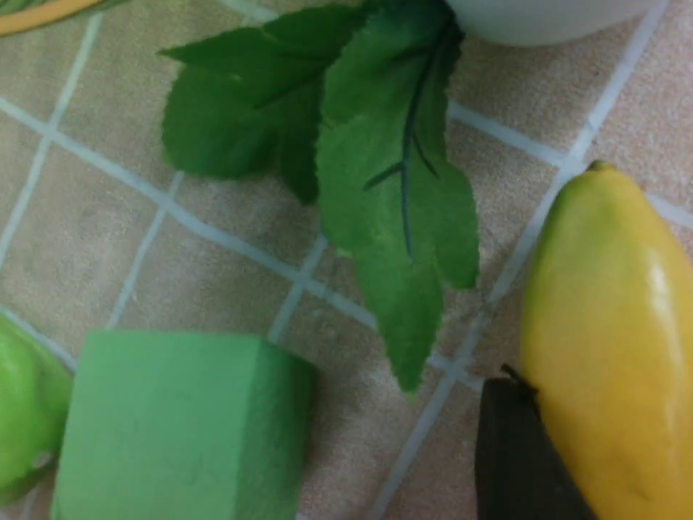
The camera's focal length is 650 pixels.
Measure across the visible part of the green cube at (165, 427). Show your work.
Real size ≈ 4.6 cm
Opposite edges: (67, 424), (309, 432)
Size in pixels = √((309 - 67)² + (432 - 424)²) = 242 px
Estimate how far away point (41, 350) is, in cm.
14.6
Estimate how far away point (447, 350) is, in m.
0.129
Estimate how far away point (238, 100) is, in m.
0.128
